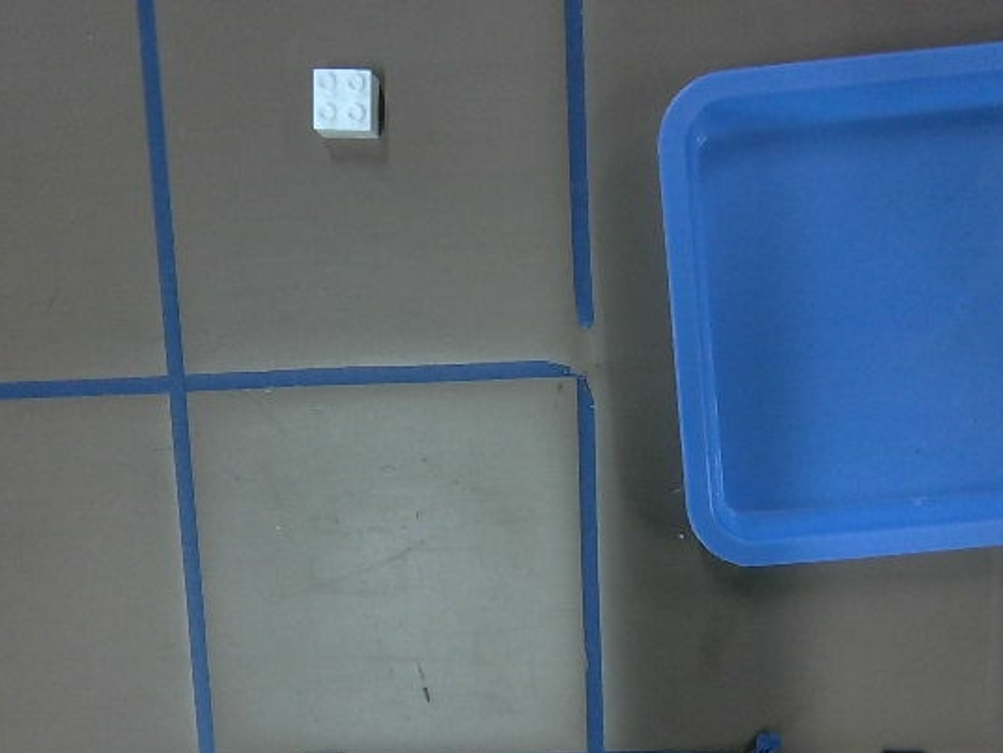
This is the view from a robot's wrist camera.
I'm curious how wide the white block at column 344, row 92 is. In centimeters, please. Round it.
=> Approximately 4 centimeters.
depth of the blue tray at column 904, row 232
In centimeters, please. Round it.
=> I'd estimate 49 centimeters.
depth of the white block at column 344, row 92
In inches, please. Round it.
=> Looks like 19 inches.
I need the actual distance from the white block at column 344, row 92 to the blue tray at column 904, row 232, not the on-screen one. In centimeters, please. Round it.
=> Approximately 32 centimeters.
